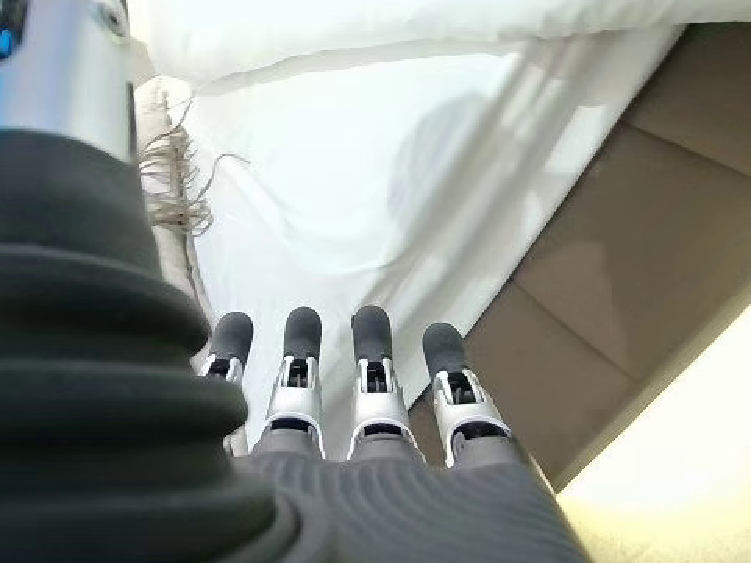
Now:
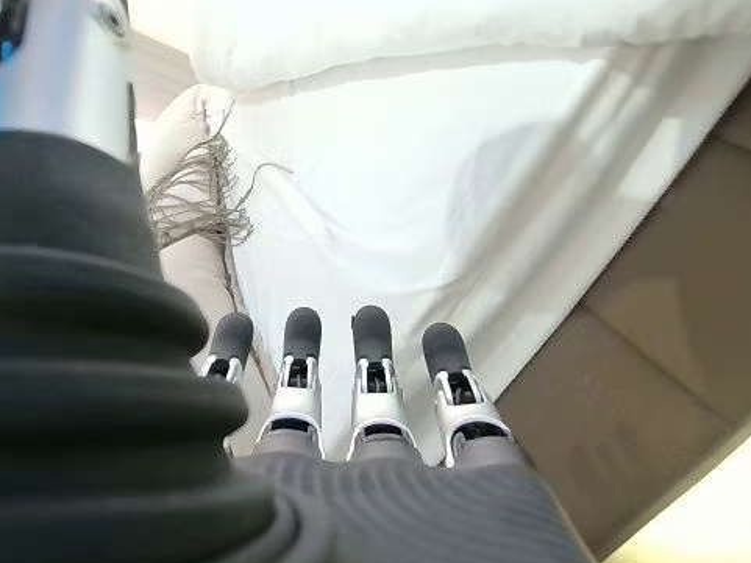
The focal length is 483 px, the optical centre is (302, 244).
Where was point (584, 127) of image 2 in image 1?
[506, 114]
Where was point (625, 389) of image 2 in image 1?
[548, 356]
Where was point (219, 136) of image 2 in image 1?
[180, 128]
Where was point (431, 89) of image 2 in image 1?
[374, 81]
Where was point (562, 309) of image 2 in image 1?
[495, 285]
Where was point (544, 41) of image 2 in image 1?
[468, 35]
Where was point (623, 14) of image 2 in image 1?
[534, 10]
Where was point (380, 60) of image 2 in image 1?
[329, 52]
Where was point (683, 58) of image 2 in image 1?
[591, 51]
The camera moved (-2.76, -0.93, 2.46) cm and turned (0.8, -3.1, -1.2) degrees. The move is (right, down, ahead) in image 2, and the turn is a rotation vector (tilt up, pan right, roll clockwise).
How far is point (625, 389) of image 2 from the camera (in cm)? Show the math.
In image 1: (548, 356)
Lens distortion: too large to triangulate
Depth by eye: about 49.0 cm
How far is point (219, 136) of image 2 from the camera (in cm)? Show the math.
In image 1: (180, 128)
Lens distortion: small
With the camera's turn undone = (180, 128) rotated by (-0.8, 3.1, 1.2) degrees = (210, 134)
Disparity in x = 210 - 219 = -9 px, too small to triangulate
Depth by eye: about 142.2 cm
